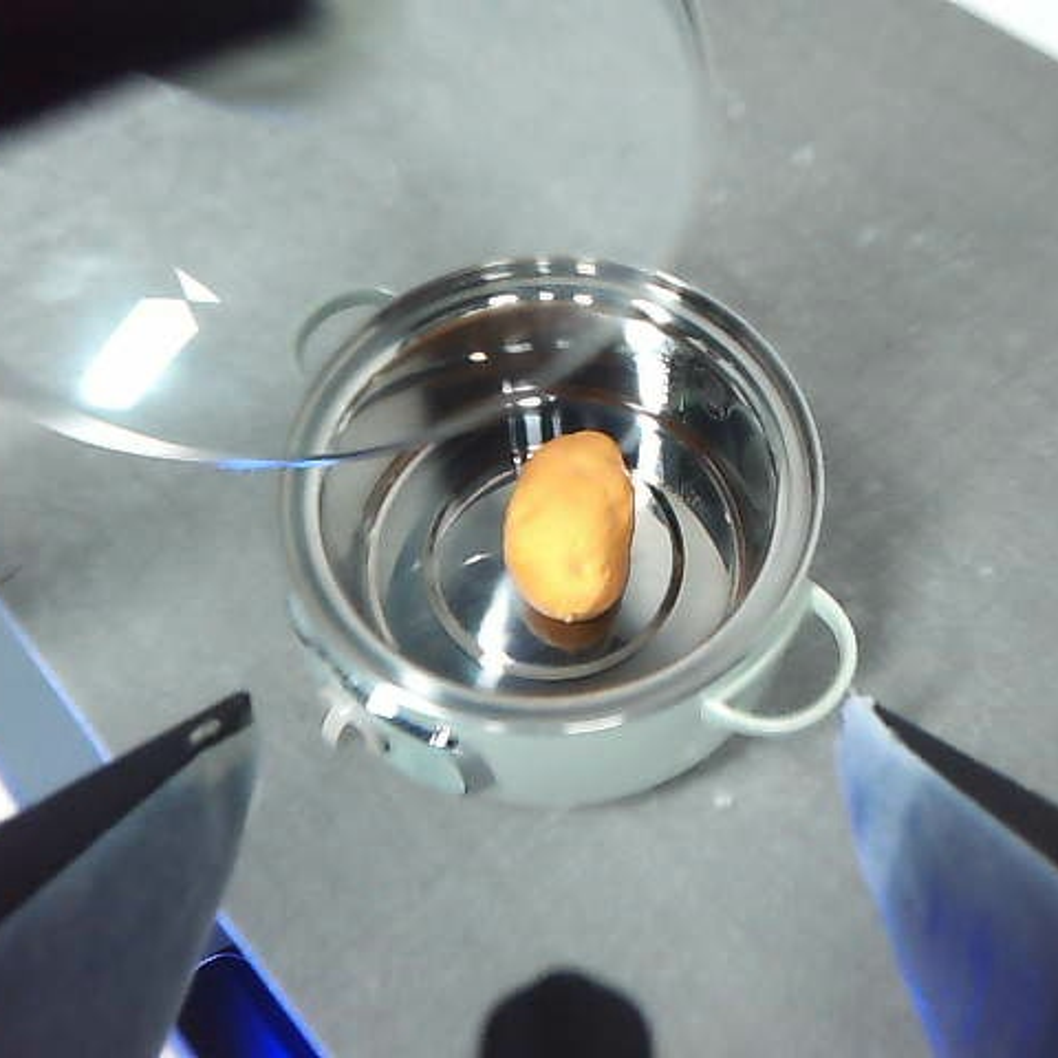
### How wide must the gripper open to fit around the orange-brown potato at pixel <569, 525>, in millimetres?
59 millimetres or so.

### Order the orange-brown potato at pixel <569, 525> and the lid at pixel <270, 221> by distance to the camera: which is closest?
The orange-brown potato is closer.

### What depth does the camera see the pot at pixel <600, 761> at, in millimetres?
Somewhere near 411 millimetres.

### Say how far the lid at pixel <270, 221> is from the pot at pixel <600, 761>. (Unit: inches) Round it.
Approximately 18 inches.

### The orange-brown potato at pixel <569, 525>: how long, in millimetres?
It's 90 millimetres long.

